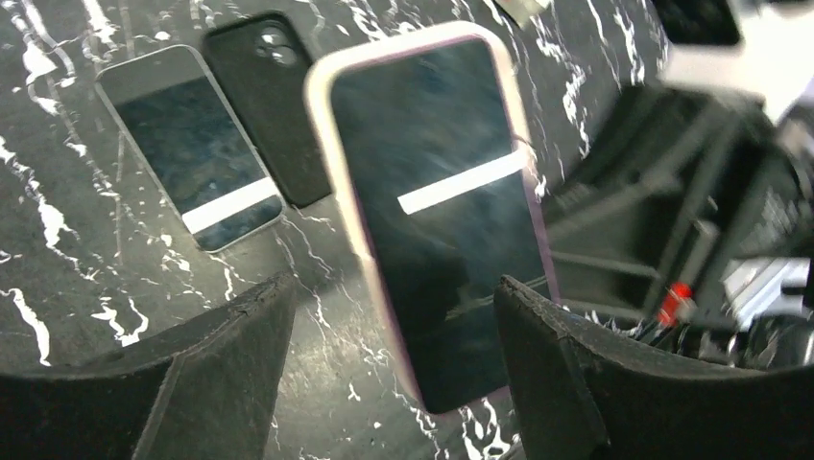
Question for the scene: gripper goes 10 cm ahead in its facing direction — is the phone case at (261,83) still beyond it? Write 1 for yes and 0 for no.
1
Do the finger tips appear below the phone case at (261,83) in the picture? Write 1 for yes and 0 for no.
1
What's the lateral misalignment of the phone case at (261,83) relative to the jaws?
left by 0.107 m
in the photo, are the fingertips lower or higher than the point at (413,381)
higher
